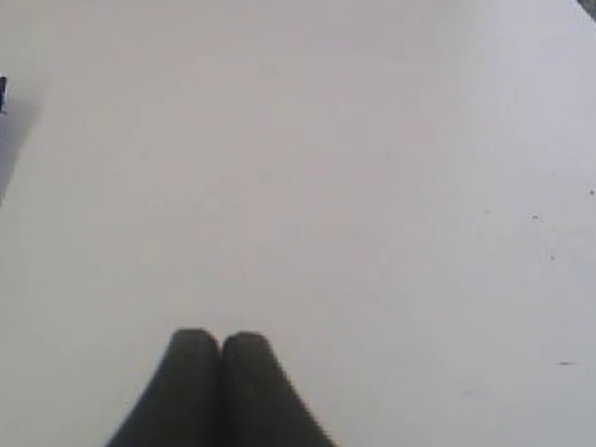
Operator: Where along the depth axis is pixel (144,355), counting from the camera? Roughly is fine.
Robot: It's 327 mm away.
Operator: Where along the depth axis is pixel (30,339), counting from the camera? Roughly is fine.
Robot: It's 332 mm away.
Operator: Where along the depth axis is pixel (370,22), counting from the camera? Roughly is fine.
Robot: It's 553 mm away.
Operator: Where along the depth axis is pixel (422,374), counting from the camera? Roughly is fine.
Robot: It's 325 mm away.
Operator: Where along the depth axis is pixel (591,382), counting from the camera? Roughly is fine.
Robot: It's 325 mm away.
